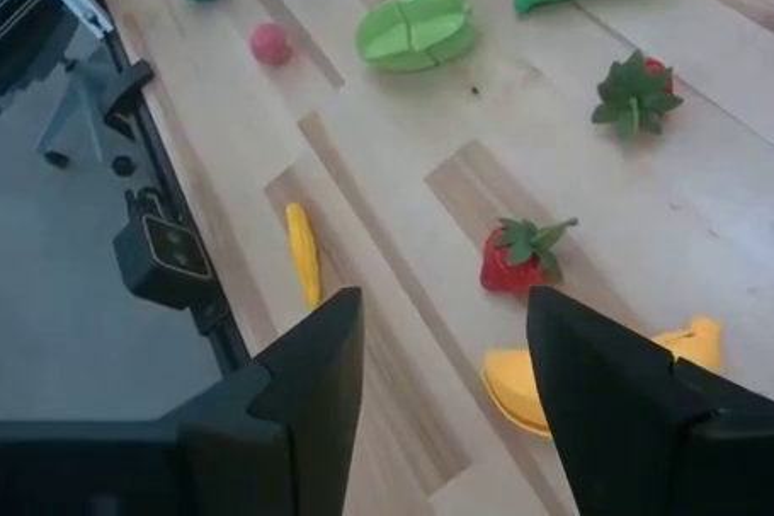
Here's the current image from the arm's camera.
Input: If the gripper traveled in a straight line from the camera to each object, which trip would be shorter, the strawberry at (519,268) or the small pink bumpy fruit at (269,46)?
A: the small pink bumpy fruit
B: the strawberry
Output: B
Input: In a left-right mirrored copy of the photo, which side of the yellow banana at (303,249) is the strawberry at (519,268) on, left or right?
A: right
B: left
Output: B
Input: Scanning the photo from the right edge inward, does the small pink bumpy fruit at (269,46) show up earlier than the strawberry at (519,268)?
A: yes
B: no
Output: B
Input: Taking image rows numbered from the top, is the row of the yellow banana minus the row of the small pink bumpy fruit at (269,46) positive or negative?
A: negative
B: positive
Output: B
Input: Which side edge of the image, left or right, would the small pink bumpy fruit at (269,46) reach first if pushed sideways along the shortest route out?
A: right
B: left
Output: B
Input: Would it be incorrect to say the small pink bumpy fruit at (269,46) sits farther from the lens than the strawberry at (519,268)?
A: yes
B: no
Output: B
